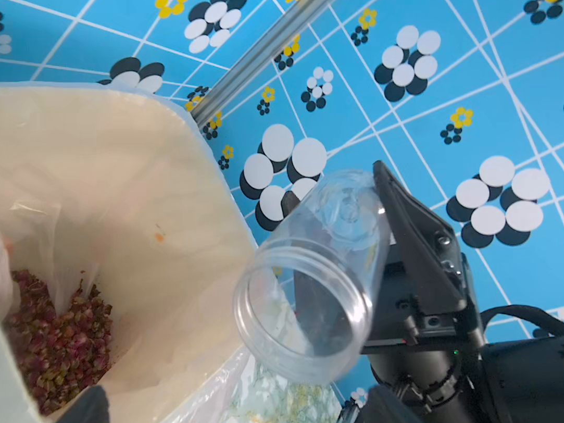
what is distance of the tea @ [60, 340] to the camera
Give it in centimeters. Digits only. 33.5
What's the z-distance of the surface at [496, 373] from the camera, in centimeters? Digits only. 24.1
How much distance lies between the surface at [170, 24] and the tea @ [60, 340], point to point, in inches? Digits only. 17.8
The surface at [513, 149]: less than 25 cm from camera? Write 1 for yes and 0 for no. 0
